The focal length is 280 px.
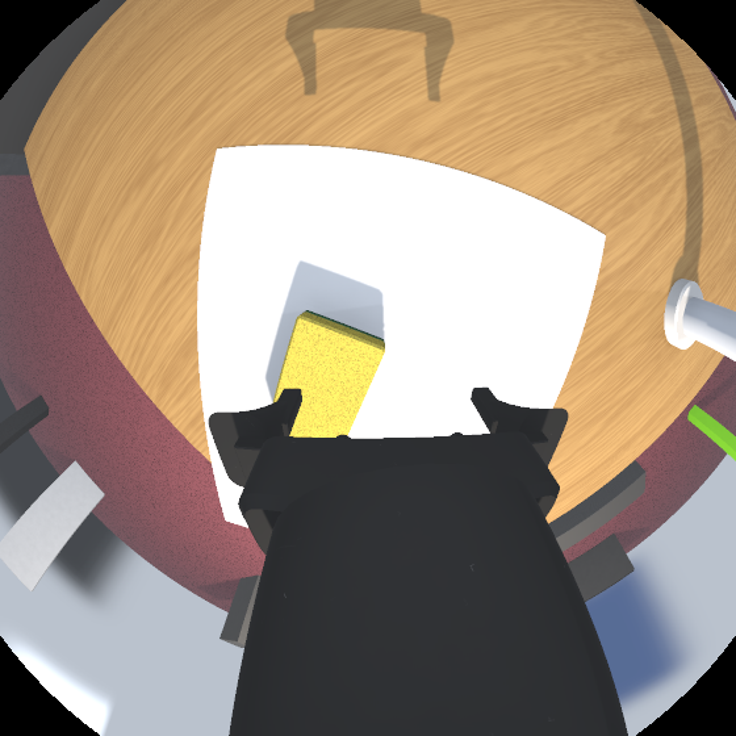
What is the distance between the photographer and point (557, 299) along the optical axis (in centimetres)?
21.3

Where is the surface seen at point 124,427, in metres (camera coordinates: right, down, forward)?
(-1.703, 0.418, 1.430)

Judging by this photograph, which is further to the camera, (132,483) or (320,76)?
(132,483)

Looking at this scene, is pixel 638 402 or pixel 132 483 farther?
pixel 132 483

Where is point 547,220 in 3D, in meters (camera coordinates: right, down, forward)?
(0.155, -0.128, 0.187)

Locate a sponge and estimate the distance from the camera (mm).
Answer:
[329,373], 223 mm

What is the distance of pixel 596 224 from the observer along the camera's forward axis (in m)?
0.182

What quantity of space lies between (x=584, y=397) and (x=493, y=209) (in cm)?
22.1

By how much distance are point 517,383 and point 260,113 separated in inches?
13.51

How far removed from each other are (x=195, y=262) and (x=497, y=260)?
0.267 m

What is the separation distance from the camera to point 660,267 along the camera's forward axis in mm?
185

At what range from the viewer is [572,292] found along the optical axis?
0.209m

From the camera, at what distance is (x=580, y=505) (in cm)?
92.9

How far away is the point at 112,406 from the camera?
137.0 centimetres

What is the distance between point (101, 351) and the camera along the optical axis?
3.987 feet

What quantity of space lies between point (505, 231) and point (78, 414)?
2875 mm

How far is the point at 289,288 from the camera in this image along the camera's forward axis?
223 mm

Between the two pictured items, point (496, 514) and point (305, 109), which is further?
point (305, 109)
